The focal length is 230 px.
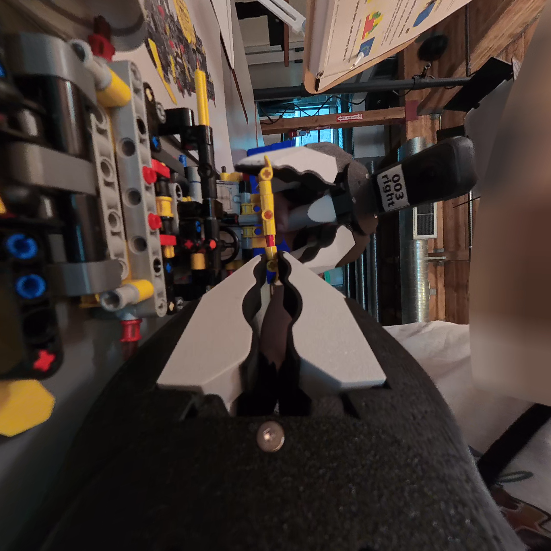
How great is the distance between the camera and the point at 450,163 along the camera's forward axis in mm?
176

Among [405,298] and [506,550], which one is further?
[405,298]

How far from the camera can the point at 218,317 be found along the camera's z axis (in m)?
0.085

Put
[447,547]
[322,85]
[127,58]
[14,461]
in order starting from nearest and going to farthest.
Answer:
[447,547]
[14,461]
[127,58]
[322,85]

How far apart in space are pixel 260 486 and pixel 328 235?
0.605ft

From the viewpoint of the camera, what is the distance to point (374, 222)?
9.55 inches

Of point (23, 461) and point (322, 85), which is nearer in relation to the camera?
point (23, 461)

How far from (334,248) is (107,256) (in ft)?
0.538

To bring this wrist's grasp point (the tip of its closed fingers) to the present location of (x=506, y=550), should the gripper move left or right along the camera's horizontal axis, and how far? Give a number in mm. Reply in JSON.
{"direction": "right", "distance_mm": 39}

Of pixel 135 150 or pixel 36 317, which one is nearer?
pixel 36 317

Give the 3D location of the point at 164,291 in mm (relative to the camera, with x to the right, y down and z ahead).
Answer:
(-44, 6, 92)

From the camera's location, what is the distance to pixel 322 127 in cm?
408.8

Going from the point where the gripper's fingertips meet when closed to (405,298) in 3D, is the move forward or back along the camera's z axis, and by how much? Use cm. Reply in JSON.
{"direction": "forward", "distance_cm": 352.9}

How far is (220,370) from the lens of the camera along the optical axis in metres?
0.067

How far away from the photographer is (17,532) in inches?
2.40

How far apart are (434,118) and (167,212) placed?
5303 millimetres

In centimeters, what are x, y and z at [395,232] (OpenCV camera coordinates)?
(255.8, -91.2, 491.2)

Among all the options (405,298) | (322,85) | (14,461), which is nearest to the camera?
(14,461)

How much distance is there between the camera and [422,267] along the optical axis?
3440 millimetres

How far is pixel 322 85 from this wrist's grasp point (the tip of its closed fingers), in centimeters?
40.6

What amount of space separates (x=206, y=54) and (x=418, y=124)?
16.546 feet

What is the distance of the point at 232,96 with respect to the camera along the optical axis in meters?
0.367

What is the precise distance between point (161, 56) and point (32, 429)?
0.194 meters

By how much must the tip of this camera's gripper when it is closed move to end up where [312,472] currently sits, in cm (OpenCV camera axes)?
(0.7, 5.2, -10.8)

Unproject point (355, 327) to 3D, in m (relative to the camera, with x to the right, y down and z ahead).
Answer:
(0.029, 0.018, 0.082)

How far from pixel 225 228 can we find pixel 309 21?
1.067ft

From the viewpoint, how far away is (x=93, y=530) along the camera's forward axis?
38 mm
